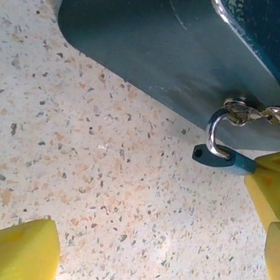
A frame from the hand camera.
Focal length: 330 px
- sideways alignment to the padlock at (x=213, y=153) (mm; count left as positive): -23
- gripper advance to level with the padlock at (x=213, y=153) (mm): 59
